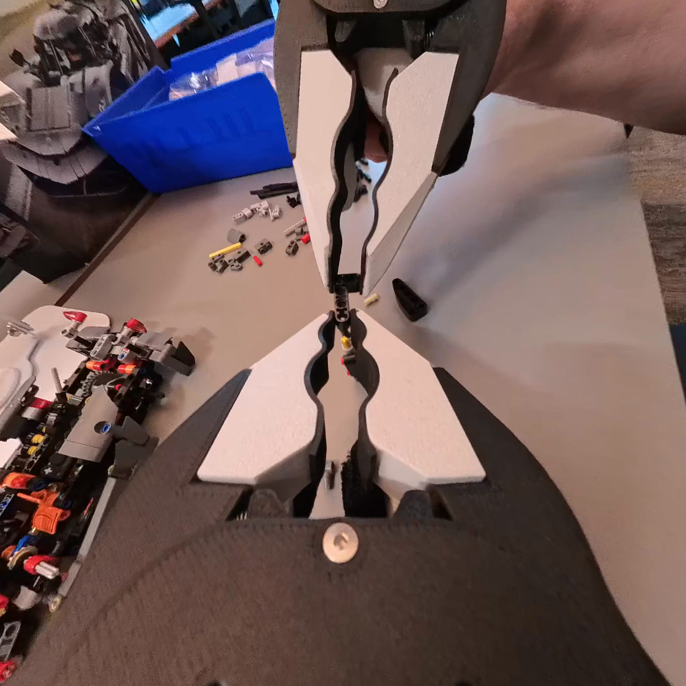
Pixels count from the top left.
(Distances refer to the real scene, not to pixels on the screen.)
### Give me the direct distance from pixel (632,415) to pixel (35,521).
Straight line: 36.7cm.

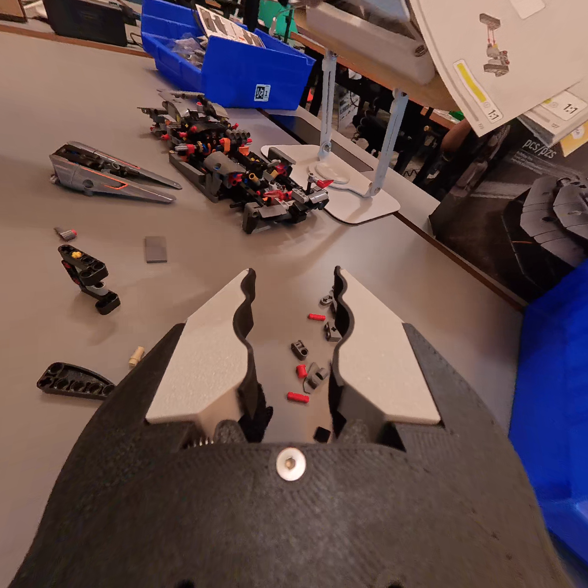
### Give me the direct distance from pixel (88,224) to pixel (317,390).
Straight line: 24.4cm.

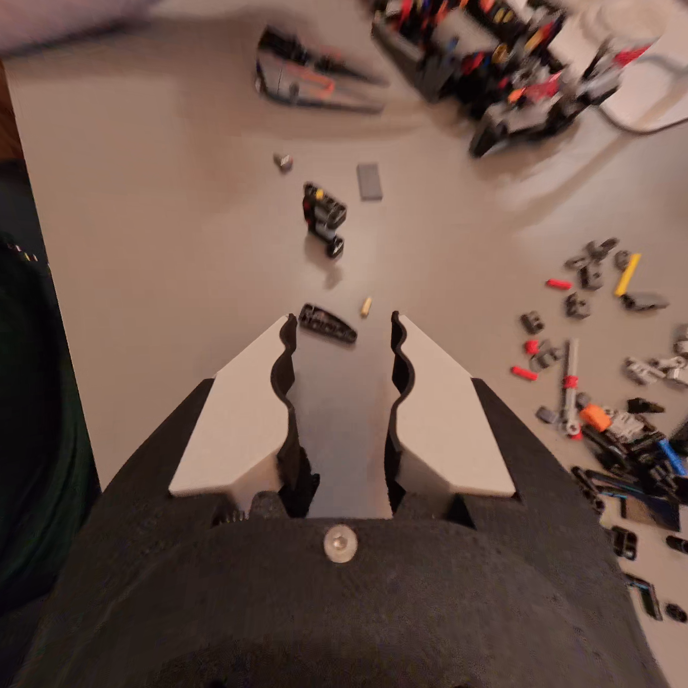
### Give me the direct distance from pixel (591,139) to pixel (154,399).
Straight line: 39.4cm.

